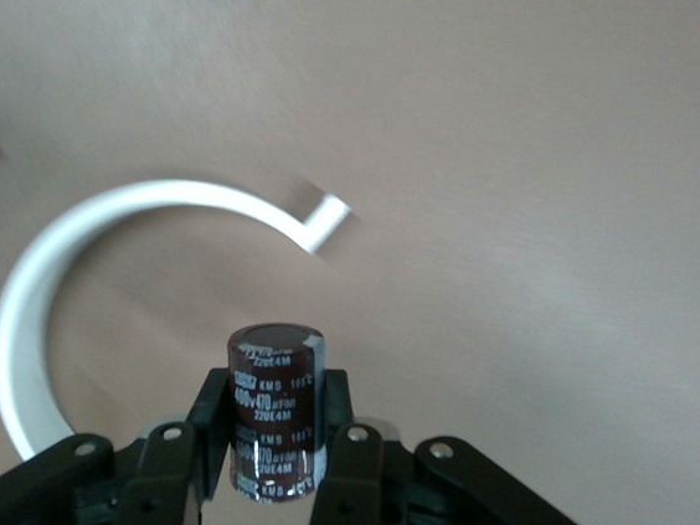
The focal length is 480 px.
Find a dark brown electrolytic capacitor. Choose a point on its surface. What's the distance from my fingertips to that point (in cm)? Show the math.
Where the fingertips would meet: at (276, 414), depth: about 16.4 cm
Dark brown electrolytic capacitor: at (273, 406), depth: about 13.4 cm
Ahead = object depth - fingertip depth = 13.4 - 16.4 = -3.0 cm
Right of the fingertips: about 0.1 cm
Down from the fingertips: about -1.4 cm
Straight-line distance = sqrt(ahead^2 + right^2 + down^2) = sqrt((-3.0)^2 + 0.1^2 + (-1.4)^2) = 3.3 cm
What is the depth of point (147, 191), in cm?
19.5
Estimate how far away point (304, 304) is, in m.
0.225
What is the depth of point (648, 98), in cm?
21.2
